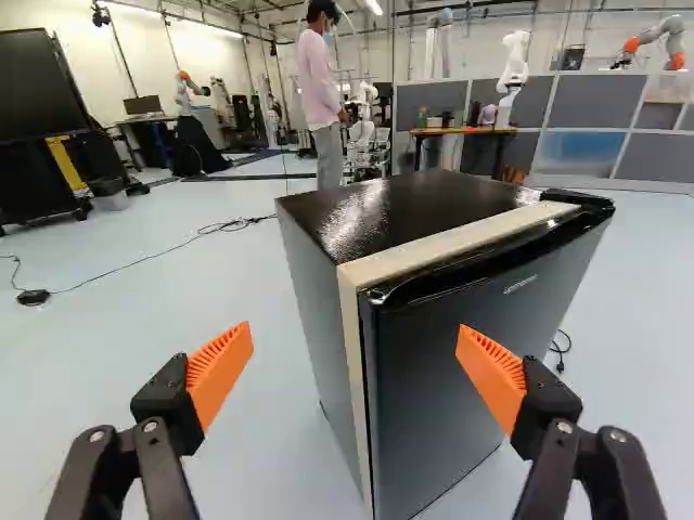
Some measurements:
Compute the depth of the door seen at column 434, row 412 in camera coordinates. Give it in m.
Around 0.44 meters.
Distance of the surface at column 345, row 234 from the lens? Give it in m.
Around 0.39 meters.
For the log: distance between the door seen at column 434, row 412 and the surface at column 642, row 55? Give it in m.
Straight line: 5.79 meters.
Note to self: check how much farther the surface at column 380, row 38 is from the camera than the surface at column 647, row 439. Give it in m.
5.68 meters.
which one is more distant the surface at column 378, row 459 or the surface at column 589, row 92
The surface at column 589, row 92 is the more distant one.
